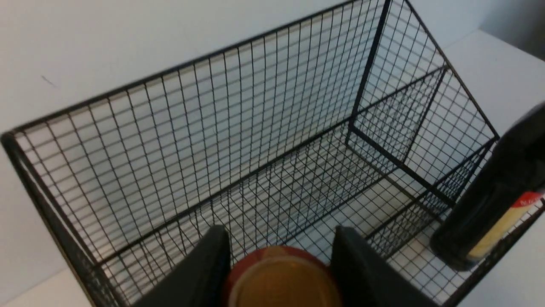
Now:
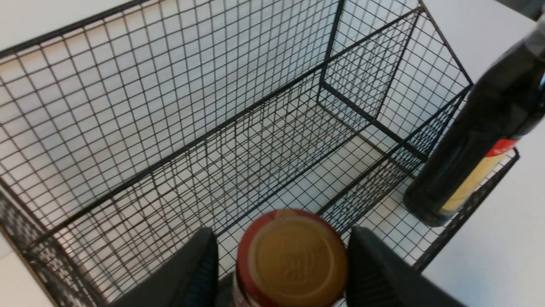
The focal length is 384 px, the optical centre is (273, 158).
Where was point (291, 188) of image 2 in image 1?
[318, 227]
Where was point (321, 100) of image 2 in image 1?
[351, 144]
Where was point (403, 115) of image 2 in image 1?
[430, 161]
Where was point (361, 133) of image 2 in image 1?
[388, 176]
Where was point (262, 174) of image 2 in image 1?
[292, 213]
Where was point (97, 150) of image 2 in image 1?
[144, 187]
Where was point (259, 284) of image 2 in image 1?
out of view
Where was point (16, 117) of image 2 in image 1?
[82, 158]
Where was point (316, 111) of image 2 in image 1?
[346, 155]
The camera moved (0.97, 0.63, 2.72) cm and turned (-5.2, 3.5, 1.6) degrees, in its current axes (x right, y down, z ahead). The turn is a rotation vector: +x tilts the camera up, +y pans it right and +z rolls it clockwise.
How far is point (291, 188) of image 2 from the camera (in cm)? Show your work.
Same point in image 1: (318, 227)
Lens distortion: small
Corrected for the turn = (318, 227) rotated by (5.2, -3.5, -1.6) degrees = (295, 190)
Disparity in x = 295 − 291 = 4 px, too small to triangulate
Depth by eye ≈ 46.4 cm
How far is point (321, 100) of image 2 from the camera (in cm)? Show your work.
Same point in image 1: (351, 144)
Lens distortion: small
Corrected for the turn = (351, 144) rotated by (5.2, -3.5, -1.6) degrees = (326, 107)
Disparity in y = 107 − 100 = 7 px, too small to triangulate
Depth by eye ≈ 53.8 cm
